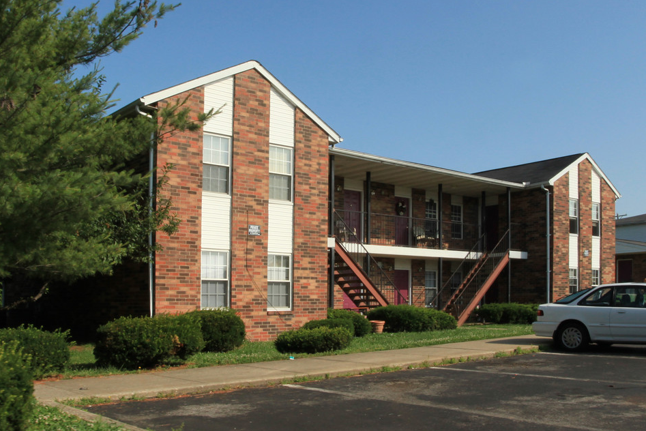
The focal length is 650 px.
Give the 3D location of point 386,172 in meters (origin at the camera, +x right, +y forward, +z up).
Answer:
(2.20, 22.67, 1.48)

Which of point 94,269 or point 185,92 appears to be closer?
point 94,269

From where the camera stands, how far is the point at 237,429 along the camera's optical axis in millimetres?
6936

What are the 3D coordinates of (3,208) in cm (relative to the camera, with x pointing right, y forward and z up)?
(-433, 891, 10)

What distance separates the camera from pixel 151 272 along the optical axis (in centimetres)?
1520

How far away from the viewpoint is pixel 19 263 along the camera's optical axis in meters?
10.6

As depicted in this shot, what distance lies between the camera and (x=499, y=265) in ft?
82.1

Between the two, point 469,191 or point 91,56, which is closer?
point 91,56

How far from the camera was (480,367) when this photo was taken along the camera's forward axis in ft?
39.0

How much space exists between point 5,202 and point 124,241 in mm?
5783

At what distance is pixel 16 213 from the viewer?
30.2 feet

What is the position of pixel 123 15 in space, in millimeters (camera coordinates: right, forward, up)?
(-3466, 11416, 3473)

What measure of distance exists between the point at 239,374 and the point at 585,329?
311 inches

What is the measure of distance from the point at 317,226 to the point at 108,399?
1048 centimetres

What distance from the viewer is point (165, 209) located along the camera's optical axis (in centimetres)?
1501

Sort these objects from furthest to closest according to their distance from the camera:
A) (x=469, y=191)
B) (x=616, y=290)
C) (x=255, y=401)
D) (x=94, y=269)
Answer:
(x=469, y=191), (x=616, y=290), (x=94, y=269), (x=255, y=401)

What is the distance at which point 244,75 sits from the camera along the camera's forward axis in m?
17.1

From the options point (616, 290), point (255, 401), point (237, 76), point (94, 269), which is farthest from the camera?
point (237, 76)

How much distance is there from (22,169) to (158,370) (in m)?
4.04

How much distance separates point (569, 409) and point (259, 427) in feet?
12.3

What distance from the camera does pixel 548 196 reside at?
2619 centimetres

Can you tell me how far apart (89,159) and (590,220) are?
23727 mm

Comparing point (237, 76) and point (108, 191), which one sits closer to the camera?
point (108, 191)
